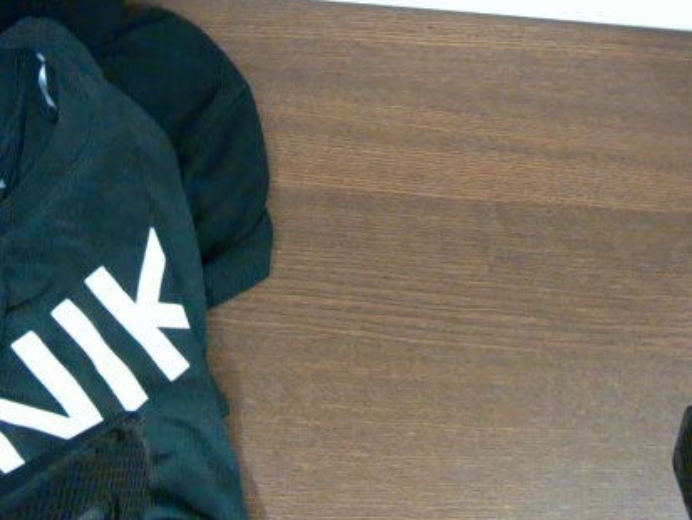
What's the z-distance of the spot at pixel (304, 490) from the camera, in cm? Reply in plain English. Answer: Measured from the camera, the spot at pixel (304, 490) is 36.4 cm away.
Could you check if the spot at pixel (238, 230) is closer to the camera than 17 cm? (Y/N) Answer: N.
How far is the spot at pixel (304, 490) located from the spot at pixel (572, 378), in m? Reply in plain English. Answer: The real-world distance between the spot at pixel (304, 490) and the spot at pixel (572, 378) is approximately 0.195 m.
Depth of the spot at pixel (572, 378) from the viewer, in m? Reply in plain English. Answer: The depth of the spot at pixel (572, 378) is 0.362 m.
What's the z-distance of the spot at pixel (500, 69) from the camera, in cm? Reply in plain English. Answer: From the lens, the spot at pixel (500, 69) is about 40.2 cm away.
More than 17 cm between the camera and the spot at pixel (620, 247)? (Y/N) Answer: Y.
